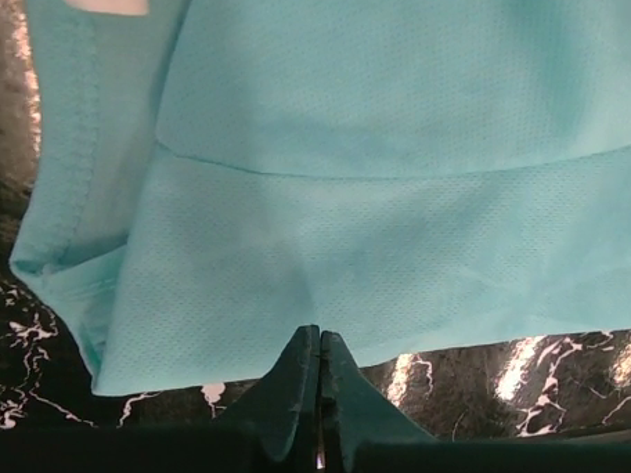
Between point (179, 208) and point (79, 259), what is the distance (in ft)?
0.113

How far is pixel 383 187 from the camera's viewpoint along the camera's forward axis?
0.156 metres

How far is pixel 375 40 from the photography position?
13.5cm

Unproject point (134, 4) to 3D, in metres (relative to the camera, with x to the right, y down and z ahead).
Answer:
(-0.038, -0.049, 0.118)

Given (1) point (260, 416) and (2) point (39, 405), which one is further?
(2) point (39, 405)

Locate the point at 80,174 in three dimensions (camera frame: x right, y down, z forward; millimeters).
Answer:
(-60, -16, 141)

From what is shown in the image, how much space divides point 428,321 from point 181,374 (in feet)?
0.260

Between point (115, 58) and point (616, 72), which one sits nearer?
point (115, 58)

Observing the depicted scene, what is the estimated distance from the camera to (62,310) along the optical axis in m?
0.157

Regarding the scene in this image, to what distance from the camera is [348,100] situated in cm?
14.0

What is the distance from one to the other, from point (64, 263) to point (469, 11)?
0.126m

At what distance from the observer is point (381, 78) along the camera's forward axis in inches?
5.47

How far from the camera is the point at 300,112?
13.9cm

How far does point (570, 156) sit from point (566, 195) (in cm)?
1.5

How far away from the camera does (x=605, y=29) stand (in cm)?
14.3

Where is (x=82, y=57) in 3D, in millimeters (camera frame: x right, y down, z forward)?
(-53, -40, 126)

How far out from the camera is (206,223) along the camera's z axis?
147mm

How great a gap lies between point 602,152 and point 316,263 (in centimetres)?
9.5

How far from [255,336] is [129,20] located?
3.57 inches

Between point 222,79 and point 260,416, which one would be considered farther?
point 222,79

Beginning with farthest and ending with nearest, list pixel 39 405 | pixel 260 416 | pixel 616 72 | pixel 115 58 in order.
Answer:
pixel 39 405 → pixel 616 72 → pixel 115 58 → pixel 260 416

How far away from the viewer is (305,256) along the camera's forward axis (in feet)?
0.522

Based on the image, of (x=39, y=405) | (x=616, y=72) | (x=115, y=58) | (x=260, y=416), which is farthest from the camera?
(x=39, y=405)
